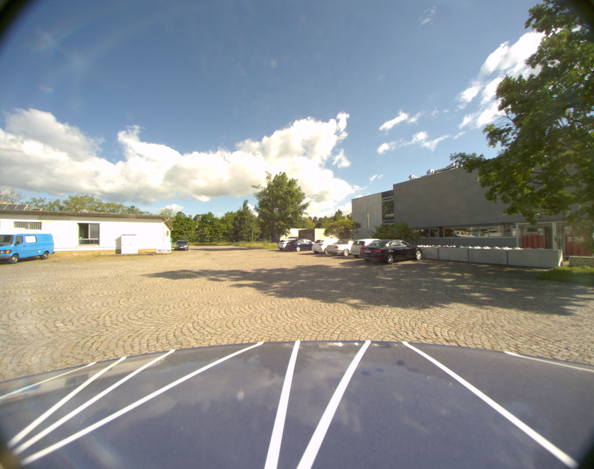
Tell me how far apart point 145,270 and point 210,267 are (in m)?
3.57

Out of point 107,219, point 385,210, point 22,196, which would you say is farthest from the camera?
point 22,196

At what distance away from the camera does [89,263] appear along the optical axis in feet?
50.0

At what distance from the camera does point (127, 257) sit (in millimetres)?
20100

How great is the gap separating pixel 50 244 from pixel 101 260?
17.1 feet

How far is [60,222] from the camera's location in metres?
19.6

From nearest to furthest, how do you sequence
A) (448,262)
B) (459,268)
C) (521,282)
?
(521,282) → (459,268) → (448,262)

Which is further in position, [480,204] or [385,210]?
[385,210]

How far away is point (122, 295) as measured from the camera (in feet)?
22.5

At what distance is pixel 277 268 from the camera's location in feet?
42.7

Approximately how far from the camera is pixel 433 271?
10235 mm

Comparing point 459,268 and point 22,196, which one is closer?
point 459,268

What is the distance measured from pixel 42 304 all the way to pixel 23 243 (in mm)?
17266

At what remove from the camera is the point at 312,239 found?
55660 mm

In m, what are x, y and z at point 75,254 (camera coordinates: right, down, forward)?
(-21.46, 1.69, 20.12)

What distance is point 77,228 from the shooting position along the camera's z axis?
2023 cm

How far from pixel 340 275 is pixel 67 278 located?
1269 cm

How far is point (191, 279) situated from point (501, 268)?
49.7 ft

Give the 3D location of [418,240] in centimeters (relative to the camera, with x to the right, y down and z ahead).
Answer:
(1489, 45, 2580)

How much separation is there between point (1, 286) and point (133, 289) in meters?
4.92

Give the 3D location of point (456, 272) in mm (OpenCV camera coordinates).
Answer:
(7409, 1653, 9734)

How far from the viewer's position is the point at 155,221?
2333cm

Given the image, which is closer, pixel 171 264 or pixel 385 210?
pixel 171 264
